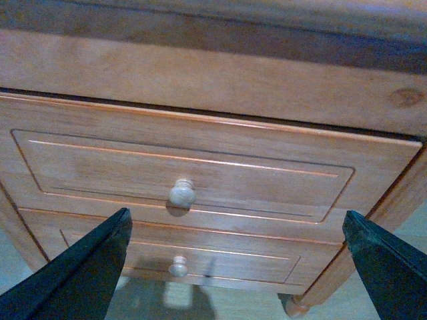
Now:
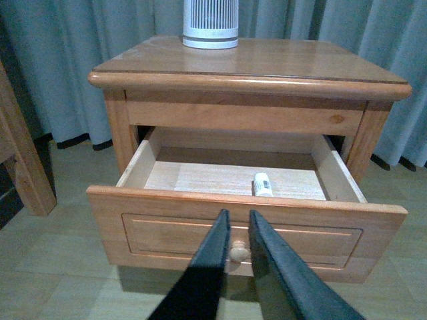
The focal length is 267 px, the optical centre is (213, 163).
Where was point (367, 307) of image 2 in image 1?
out of view
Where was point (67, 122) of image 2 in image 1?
out of view
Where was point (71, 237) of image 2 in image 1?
out of view
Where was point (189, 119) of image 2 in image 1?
[69, 74]
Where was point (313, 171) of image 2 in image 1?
hidden
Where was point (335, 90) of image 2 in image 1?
out of view
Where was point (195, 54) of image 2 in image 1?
out of view
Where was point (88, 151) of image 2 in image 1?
hidden
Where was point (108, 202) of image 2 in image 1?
out of view
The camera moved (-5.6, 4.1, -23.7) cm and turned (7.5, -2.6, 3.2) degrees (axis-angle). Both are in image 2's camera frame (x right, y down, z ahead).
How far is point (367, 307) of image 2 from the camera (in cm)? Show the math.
Match in image 1: out of view, so can't triangulate
Estimated depth ~ 58.4 cm
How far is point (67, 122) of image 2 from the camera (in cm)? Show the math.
Match in image 1: out of view, so can't triangulate
Estimated depth ~ 103.8 cm
